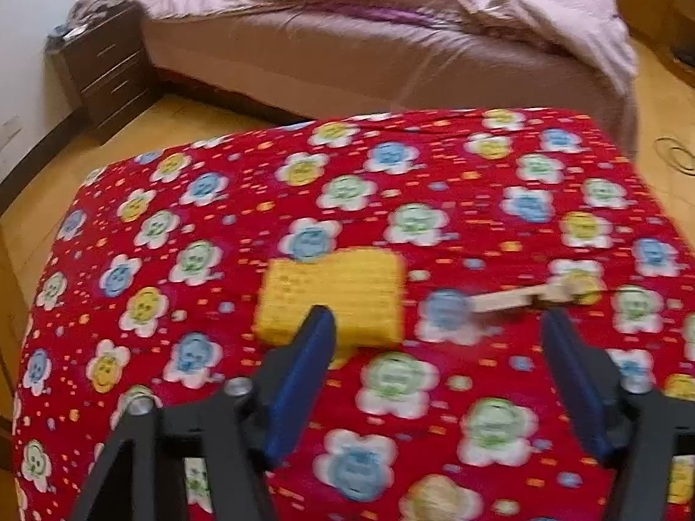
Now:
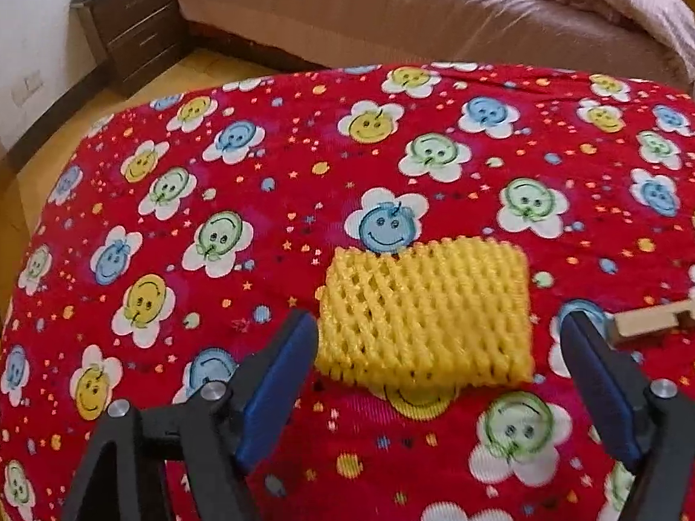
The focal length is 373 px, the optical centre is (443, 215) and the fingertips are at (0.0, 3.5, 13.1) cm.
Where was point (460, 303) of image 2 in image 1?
[350, 290]
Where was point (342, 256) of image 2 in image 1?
[277, 265]
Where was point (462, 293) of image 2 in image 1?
[352, 284]
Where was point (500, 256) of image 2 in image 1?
[384, 260]
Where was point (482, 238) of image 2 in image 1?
[374, 248]
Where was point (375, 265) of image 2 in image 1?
[299, 269]
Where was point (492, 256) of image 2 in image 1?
[378, 260]
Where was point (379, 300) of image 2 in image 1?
[299, 291]
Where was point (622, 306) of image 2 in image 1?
[483, 292]
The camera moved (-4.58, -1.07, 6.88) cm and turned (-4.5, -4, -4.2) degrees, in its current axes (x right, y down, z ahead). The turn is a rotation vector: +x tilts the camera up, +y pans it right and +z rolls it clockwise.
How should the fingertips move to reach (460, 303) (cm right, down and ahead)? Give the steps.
Same point in image 1: (350, 290)
Lens distortion: small
With the camera's turn undone = (350, 290) rotated by (4.5, 4, 4.2) degrees = (374, 253)
Disparity in x = 374 − 460 = -86 px
Pixels from centre = 374 − 443 = -69 px
Depth = (focal length × move right − pixels from centre × move ahead) / disparity = (373 × (-4.58) − (-69) × 6.88) / (-86) = (-1708.34 − (-474.72)) / (-86) = -1233.62 / (-86) = 14.3 cm
Right of the camera = (x − centre x) × depth / focal length = (460 − 443) × 14.3 / 373 = 0.7 cm
Down from the camera = (y − centre y) × depth / focal length = (303 − 215) × 14.3 / 373 = 3.4 cm
From the fingertips = (right, down, depth) − fingertips = (0.7, 3.4, 14.3) − (0.0, 3.5, 13.1) = (0.7, -0.1, 1.2) cm
Between the fingers? maybe
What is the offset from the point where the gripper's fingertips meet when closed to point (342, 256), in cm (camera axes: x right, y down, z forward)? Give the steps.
Same point in image 1: (277, 265)
Lens distortion: too large to triangulate
Estimated depth ≈ 14.5 cm
Right of the camera = (x − centre x) × depth / focal length = (342 − 443) × 14.5 / 373 = -3.9 cm
Down from the camera = (y − centre y) × depth / focal length = (256 − 215) × 14.5 / 373 = 1.6 cm
From the fingertips = (right, down, depth) − fingertips = (-3.9, 1.6, 14.5) − (0.0, 3.5, 13.1) = (-3.9, -1.9, 1.4) cm
Between the fingers? no
